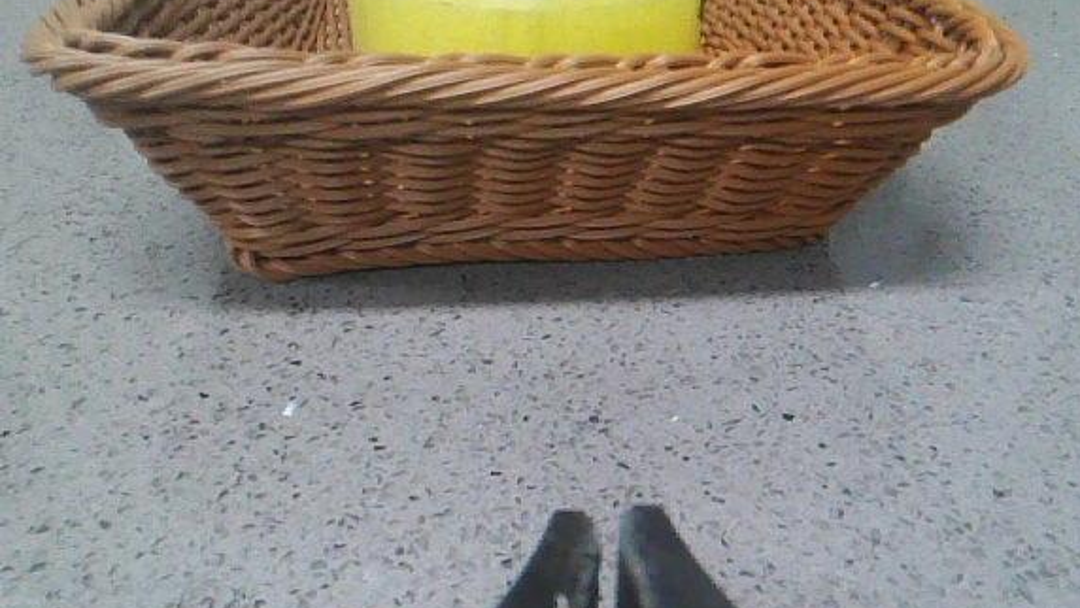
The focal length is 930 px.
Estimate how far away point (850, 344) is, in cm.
24.2
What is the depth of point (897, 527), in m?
0.19
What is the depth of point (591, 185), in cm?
24.0
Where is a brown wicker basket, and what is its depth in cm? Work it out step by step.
Position in the image: (529, 157)
Edges: (93, 109), (965, 109)
Apparent span = 965 - 93 = 872 px
Actual span ≈ 20.1 cm
Depth = focal length * actual span / apparent span = 930 * 20.1 / 872 = 21.4 cm
